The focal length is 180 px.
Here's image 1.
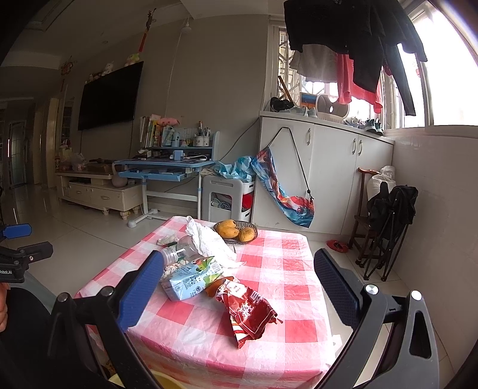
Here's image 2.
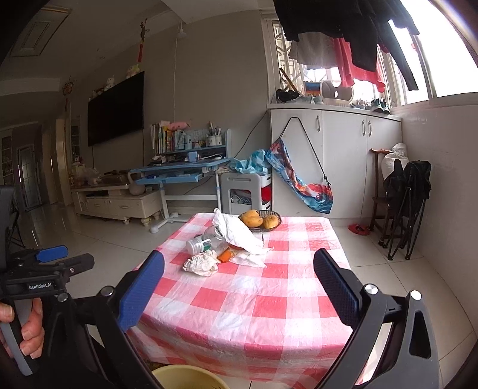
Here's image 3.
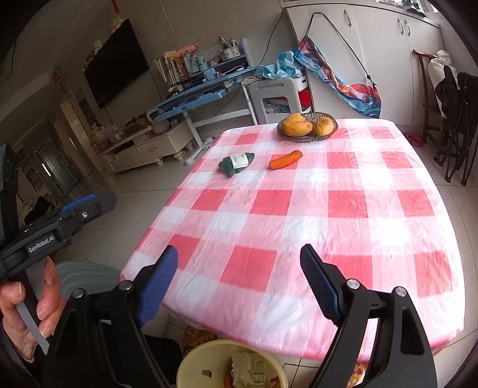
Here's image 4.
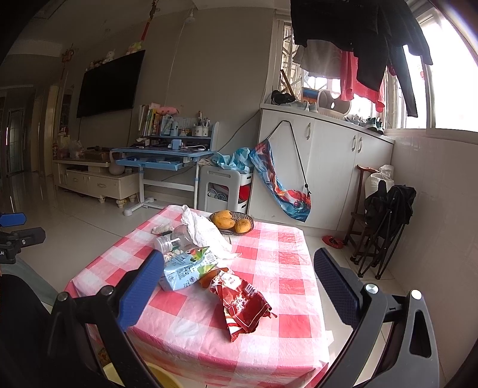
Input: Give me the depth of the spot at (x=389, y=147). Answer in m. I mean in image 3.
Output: 0.26
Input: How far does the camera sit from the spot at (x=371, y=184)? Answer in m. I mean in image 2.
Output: 1.23
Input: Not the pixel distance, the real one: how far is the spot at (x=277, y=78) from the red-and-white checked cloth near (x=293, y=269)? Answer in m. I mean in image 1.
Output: 1.81
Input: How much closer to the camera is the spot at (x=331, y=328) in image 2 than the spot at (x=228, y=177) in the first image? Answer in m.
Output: 1.14
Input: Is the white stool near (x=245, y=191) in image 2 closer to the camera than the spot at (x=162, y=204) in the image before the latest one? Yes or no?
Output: No
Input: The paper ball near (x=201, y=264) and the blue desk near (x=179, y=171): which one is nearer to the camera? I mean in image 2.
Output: paper ball
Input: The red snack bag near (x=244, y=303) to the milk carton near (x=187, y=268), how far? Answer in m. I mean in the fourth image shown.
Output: 0.12
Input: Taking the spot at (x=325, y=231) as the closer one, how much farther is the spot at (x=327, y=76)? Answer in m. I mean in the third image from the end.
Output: 0.87
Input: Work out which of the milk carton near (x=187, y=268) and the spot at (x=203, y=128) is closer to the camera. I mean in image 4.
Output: milk carton near (x=187, y=268)
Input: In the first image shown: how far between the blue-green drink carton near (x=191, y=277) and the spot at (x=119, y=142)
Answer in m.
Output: 2.10
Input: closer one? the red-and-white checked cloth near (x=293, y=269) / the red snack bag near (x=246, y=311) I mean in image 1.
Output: red snack bag
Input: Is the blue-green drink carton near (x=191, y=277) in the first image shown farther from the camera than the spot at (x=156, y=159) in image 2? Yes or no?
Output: No
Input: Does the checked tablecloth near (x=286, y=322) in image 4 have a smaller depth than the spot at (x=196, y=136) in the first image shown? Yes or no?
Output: Yes
